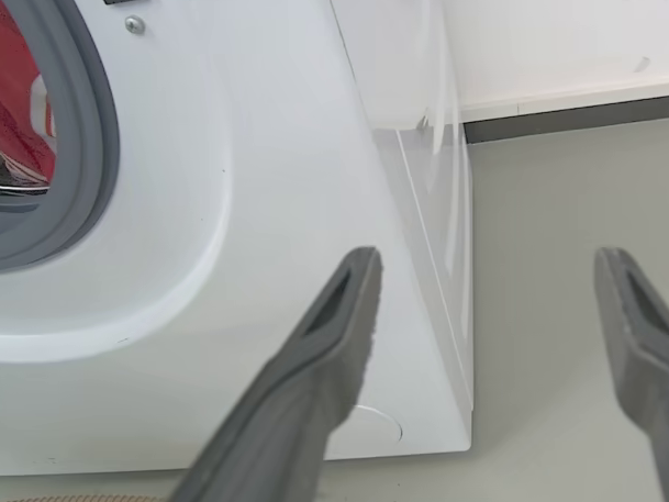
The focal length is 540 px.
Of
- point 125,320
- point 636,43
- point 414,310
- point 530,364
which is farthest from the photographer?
point 636,43

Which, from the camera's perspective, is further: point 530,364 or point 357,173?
point 530,364

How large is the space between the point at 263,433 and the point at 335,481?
55.1cm

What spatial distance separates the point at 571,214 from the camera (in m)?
0.743

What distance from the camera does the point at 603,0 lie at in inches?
28.84

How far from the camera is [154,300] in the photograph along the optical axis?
1.459 feet

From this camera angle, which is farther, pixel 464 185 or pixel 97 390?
pixel 464 185

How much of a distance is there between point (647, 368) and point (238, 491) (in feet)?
0.196

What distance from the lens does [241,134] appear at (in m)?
0.304

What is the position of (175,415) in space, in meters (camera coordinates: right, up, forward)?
(-0.137, -0.146, 0.536)

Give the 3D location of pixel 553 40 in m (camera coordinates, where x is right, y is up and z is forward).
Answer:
(0.336, 0.336, 0.793)

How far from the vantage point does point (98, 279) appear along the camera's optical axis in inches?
17.61

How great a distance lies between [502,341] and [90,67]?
19.52 inches

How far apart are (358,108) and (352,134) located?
0.61 inches

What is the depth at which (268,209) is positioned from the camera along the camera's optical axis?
13.32 inches

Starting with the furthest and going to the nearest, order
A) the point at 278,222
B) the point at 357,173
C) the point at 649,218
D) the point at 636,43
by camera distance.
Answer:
the point at 636,43 → the point at 649,218 → the point at 278,222 → the point at 357,173

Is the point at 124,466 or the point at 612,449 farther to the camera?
the point at 124,466

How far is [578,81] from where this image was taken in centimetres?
82.6

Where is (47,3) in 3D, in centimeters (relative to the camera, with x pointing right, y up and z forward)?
(-13.5, 12.0, 29.5)

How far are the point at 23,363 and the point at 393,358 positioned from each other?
0.975ft

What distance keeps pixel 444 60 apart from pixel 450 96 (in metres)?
0.047

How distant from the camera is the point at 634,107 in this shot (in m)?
0.823

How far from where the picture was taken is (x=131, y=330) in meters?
0.459
